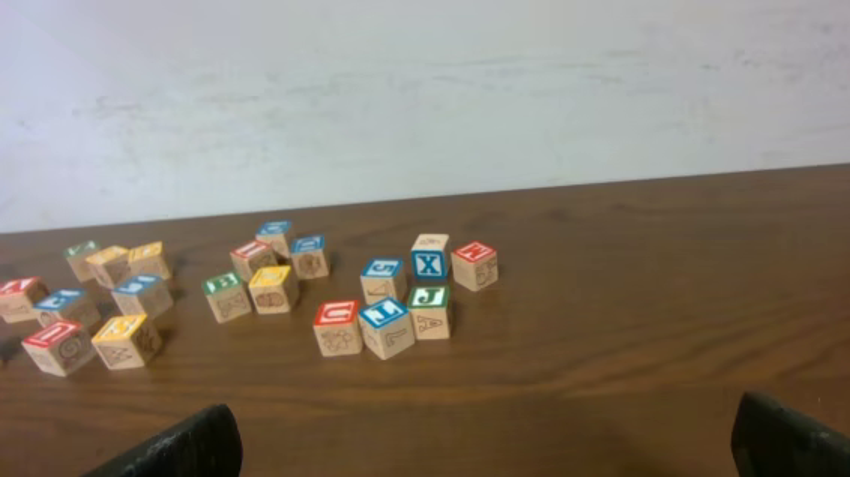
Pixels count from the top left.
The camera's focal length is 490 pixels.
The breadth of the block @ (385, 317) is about 3.9 centimeters.
